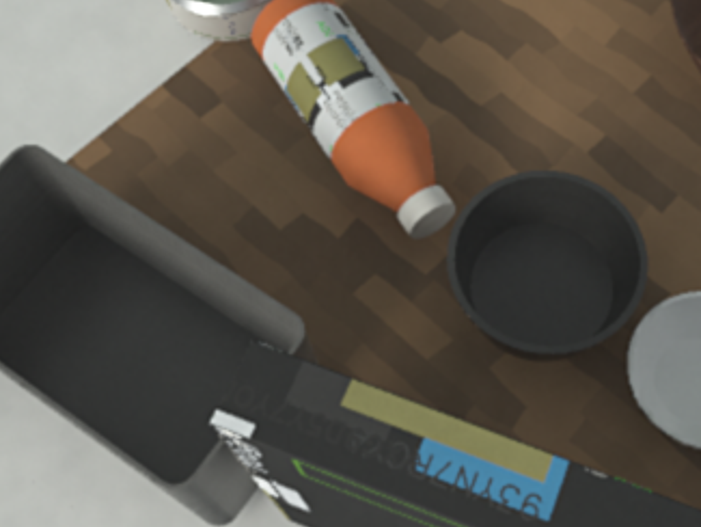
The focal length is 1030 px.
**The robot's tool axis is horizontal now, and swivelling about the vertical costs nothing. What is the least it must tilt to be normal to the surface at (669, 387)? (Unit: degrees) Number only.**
89

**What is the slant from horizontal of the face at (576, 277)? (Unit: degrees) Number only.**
0

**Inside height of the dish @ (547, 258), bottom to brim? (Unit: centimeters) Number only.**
3.9

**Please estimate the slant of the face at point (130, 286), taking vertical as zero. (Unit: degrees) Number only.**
90

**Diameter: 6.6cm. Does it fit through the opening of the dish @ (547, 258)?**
yes

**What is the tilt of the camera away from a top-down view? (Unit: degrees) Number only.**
25

